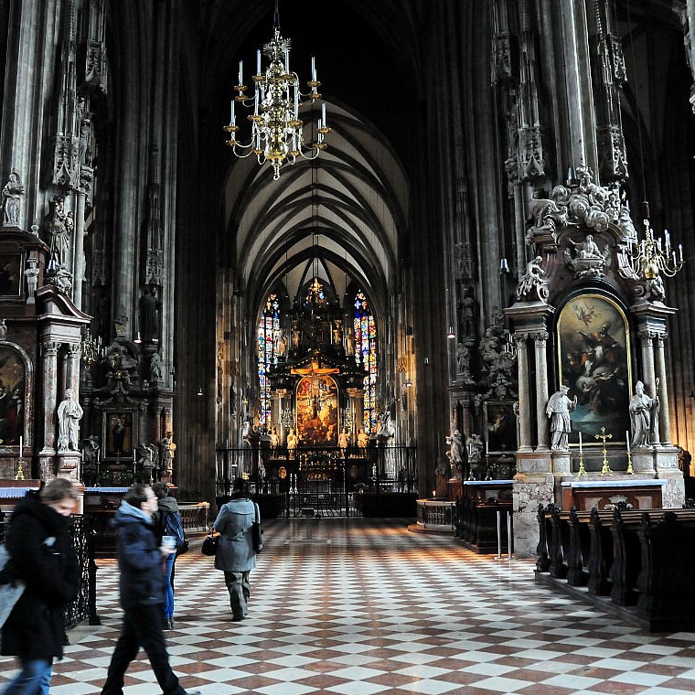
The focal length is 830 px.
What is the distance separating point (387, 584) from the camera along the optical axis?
10893 mm

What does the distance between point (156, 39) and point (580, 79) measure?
14.0m

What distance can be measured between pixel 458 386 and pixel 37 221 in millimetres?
12294

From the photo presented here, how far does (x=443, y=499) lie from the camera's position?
2331cm

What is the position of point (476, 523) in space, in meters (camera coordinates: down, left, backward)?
(3.35, -2.46, -15.75)

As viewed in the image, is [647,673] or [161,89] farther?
[161,89]

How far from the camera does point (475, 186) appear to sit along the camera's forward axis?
24.4 metres

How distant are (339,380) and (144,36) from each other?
3383 cm

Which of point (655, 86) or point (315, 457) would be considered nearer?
point (655, 86)

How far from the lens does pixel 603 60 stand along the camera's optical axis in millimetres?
16021

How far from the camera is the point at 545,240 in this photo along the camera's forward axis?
14.8 metres

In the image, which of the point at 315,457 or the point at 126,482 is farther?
the point at 315,457

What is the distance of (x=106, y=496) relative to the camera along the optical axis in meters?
17.6

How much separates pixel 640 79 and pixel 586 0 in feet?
42.7

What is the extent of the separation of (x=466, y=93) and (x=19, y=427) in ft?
56.3

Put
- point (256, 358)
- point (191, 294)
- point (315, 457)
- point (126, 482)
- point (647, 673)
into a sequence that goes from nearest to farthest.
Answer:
point (647, 673) < point (126, 482) < point (191, 294) < point (315, 457) < point (256, 358)

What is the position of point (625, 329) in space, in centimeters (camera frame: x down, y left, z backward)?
(-31, -489, -1457)

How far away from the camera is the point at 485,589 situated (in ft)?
33.8

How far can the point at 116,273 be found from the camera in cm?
2259

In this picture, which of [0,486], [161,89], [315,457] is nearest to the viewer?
[0,486]

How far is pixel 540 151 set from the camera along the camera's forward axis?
15.4m

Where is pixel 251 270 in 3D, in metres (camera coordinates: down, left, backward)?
(-4.74, 5.93, -50.70)

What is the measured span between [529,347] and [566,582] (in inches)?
219
